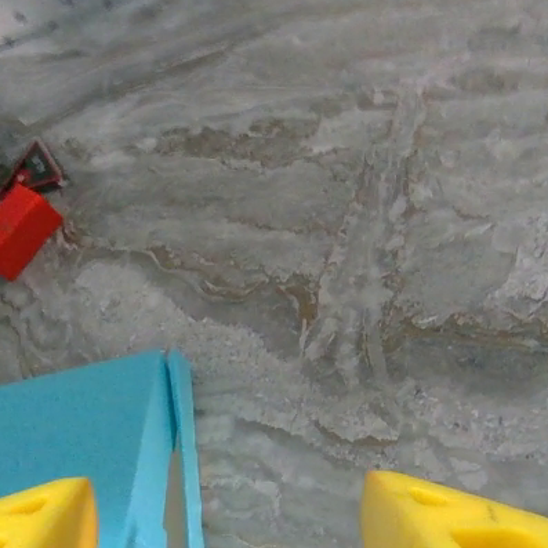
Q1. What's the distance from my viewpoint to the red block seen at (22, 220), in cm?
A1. 37.0 cm

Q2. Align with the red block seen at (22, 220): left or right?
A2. Left

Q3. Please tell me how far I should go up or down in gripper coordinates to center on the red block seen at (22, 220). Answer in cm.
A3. Down by 3.8 cm

